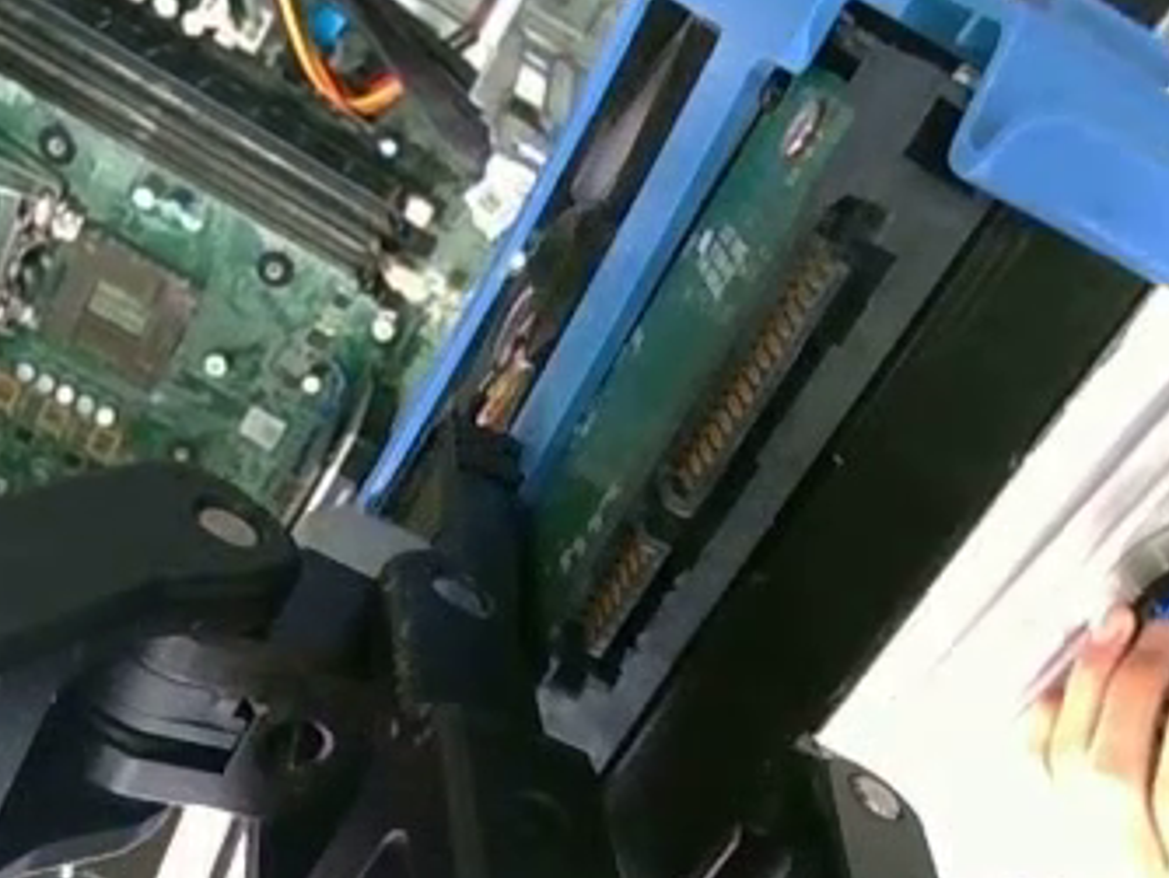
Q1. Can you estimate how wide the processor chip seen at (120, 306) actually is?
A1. 4.3 centimetres

